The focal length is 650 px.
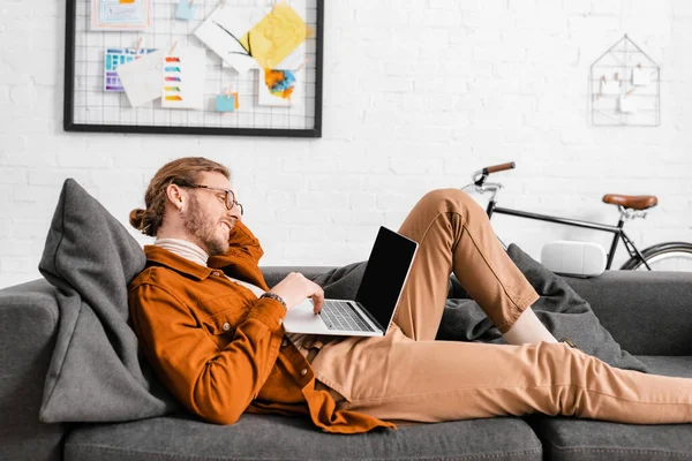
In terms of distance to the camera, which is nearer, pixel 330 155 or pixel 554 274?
pixel 554 274

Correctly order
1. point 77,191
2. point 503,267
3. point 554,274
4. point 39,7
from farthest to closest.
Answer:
point 39,7, point 554,274, point 503,267, point 77,191

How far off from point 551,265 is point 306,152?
133cm

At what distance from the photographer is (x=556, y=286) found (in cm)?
203

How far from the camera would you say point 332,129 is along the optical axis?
307 centimetres

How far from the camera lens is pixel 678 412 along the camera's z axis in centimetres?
133

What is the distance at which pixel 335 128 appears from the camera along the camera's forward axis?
3070 millimetres

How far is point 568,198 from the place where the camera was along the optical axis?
3.15 m

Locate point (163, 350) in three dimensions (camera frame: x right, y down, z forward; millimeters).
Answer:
(-358, 236, 1266)

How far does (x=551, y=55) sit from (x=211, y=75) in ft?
5.33

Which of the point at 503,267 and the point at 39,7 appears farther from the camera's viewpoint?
the point at 39,7

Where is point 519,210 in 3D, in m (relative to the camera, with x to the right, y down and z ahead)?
(0.84, -0.10, 3.13)

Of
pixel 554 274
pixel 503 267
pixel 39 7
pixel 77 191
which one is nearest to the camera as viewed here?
pixel 77 191

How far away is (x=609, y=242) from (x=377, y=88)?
4.44 ft

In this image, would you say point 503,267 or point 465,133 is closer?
point 503,267

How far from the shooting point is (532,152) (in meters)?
3.13

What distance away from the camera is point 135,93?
9.81 ft

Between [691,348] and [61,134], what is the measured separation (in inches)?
108

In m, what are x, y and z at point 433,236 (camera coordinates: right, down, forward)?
(0.23, 0.02, 1.73)

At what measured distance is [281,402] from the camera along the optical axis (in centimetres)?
140

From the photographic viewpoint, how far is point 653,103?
3.15 metres

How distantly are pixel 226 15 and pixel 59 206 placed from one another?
76.1 inches

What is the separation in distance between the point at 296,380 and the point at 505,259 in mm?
657
